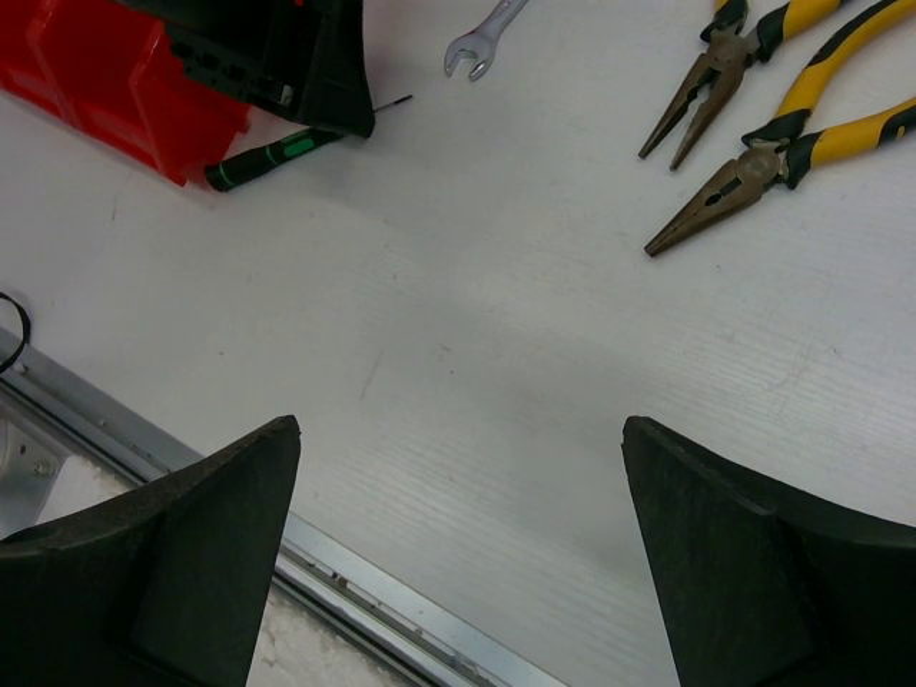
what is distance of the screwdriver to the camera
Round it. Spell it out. thirty-six centimetres
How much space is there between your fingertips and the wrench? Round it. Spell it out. twenty-seven centimetres
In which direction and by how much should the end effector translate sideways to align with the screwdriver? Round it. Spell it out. left: fourteen centimetres
